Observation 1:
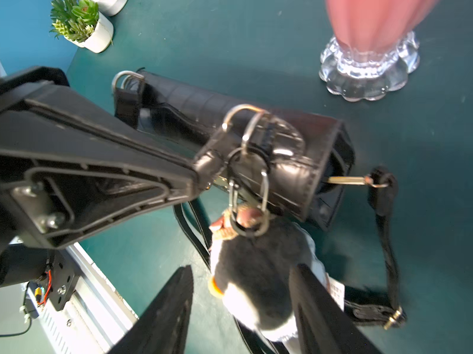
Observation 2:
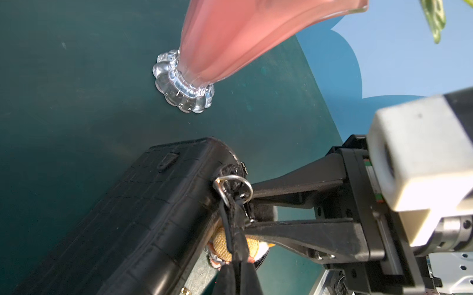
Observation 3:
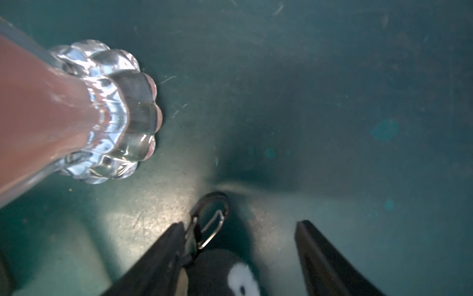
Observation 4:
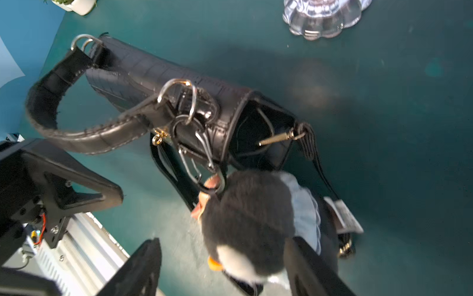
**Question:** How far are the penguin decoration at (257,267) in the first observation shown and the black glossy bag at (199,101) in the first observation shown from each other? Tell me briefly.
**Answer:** I'd say 116 millimetres.

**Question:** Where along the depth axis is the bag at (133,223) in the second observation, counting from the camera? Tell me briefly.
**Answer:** The bag at (133,223) in the second observation sits about 124 millimetres away.

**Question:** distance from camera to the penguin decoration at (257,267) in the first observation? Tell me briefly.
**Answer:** It's roughly 119 millimetres from the lens.

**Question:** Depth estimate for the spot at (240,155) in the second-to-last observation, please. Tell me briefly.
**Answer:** Estimated at 125 millimetres.

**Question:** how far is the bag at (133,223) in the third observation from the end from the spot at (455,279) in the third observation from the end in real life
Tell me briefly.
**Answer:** The distance is about 455 millimetres.

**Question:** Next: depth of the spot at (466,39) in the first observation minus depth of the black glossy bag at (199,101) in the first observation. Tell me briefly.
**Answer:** Around 40 millimetres, I think.

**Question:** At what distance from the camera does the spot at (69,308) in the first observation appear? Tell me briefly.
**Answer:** That's 337 millimetres.

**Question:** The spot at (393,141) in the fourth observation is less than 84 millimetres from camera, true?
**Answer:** nope

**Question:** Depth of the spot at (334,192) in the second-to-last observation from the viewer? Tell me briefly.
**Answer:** I'd say 128 millimetres.

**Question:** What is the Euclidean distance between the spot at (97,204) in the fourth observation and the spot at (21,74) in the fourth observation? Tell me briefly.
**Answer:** 594 millimetres

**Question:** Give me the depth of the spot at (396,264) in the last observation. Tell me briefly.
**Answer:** Maybe 186 millimetres.

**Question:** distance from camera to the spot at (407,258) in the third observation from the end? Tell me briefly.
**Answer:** Roughly 111 millimetres.

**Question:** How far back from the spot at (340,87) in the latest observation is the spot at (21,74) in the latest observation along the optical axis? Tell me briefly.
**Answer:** Looks like 244 millimetres.

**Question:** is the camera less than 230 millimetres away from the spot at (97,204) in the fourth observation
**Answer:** yep

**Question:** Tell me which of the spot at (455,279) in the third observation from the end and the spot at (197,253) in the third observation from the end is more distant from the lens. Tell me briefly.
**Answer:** I'd go with the spot at (455,279) in the third observation from the end.

